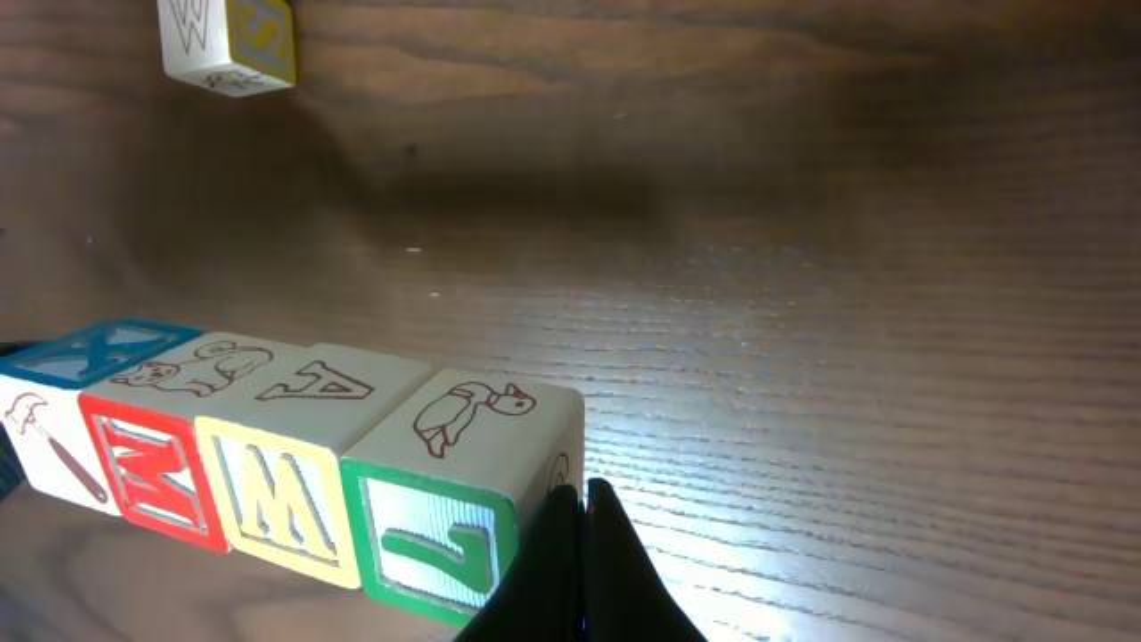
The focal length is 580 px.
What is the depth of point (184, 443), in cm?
10.0
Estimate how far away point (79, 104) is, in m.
0.256
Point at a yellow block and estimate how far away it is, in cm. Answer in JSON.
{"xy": [275, 473], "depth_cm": 9.4}
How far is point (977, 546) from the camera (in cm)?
15.9
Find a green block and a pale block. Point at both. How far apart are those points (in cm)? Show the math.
Green block: at (434, 525), depth ≈ 8.5 cm
Pale block: at (275, 437), depth ≈ 9.2 cm
Difference across the image ≈ 2.9 cm
Depth difference = 9.2 - 8.5 = 0.7 cm
Total distance = sqrt(difference across the image^2 + depth difference^2) = sqrt(2.9^2 + 0.7^2) = 3.0 cm
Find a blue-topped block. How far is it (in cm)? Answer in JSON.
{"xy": [73, 362], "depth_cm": 11.9}
